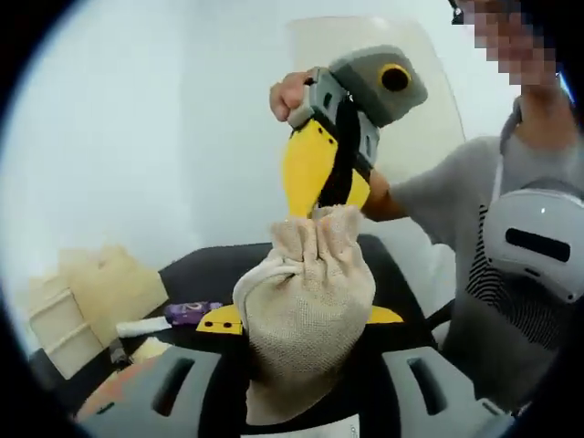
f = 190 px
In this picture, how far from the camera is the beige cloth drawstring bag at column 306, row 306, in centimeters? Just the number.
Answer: 7.0
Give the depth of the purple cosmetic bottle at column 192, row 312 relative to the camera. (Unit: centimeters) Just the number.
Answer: 25.4
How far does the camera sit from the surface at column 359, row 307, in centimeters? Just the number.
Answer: 7.2
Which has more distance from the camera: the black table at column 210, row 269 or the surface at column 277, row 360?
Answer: black table at column 210, row 269
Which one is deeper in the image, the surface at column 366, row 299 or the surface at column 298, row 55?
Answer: surface at column 298, row 55
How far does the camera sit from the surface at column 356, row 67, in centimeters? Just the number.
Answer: 11.3
